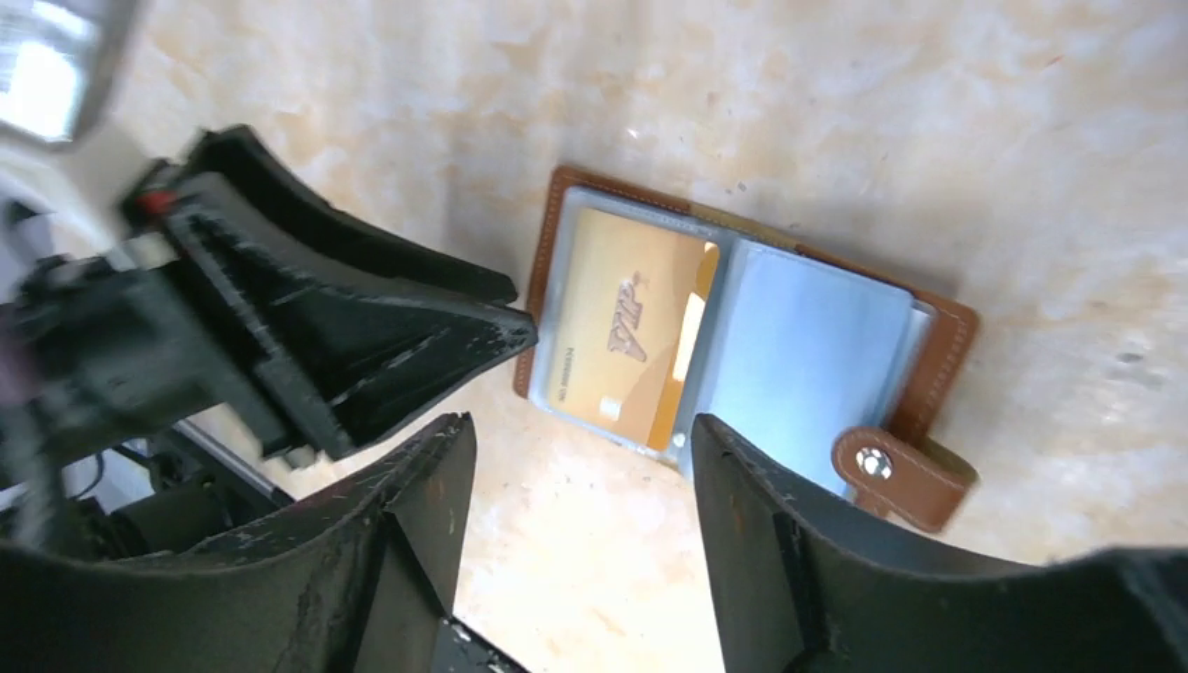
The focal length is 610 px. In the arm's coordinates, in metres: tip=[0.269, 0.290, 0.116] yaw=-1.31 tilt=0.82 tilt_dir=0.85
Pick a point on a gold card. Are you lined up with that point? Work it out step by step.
Gold card: pixel (640, 267)
Spot straight below the gripper: (696, 358)
Gap right in the image ≈ -0.023 m
Gap up in the image ≈ 0.031 m
Image right, in the arm's axes = (cos(yaw), sin(yaw)) = (cos(-1.31), sin(-1.31)) = (0.258, -0.966)
Image up, in the arm's axes = (-sin(yaw), cos(yaw)) = (0.966, 0.258)
Move = gap right × image right + gap up × image up = -0.023 × (0.258, -0.966) + 0.031 × (0.966, 0.258) = (0.024, 0.030) m
Goal = tip + move = (0.269, 0.290) + (0.024, 0.030) = (0.293, 0.320) m
Length of the move = √(0.024² + 0.030²) = 0.038 m
Lined up (within 0.02 m)? 0.038 ≥ 0.02, so no
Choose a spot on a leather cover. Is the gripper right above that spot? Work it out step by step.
Leather cover: pixel (942, 477)
Spot straight below the gripper: (696, 358)
Gap right in the image ≈ 0.080 m
Gap up in the image ≈ -0.019 m
Image right, in the arm's axes = (cos(yaw), sin(yaw)) = (cos(-1.31), sin(-1.31)) = (0.258, -0.966)
Image up, in the arm's axes = (-sin(yaw), cos(yaw)) = (0.966, 0.258)
Move = gap right × image right + gap up × image up = 0.080 × (0.258, -0.966) + (-0.019) × (0.966, 0.258) = (0.002, -0.082) m
Goal = tip + move = (0.269, 0.290) + (0.002, -0.082) = (0.271, 0.208) m
Length of the move = √(0.002² + (-0.082)²) = 0.082 m
Lined up (within 0.02 m)? 0.082 ≥ 0.02, so no
